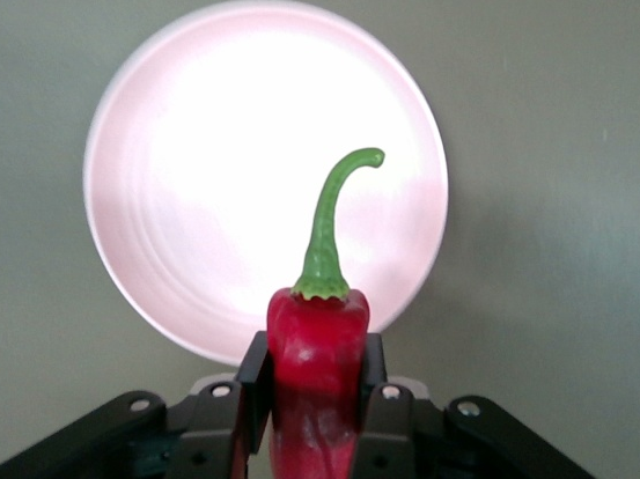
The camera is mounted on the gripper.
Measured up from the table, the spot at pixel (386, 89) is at 0.7 inches.
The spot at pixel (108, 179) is 0.9 inches above the table.
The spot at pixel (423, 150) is 0.8 inches above the table.
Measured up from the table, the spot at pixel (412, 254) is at 0.7 inches.
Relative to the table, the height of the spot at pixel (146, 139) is 0.6 inches.
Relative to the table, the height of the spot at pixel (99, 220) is 1.1 inches.
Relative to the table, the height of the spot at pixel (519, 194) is 0.0 inches.
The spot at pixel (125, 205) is 0.7 inches above the table.
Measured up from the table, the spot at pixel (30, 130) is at 0.0 inches.
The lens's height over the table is 10.6 inches.
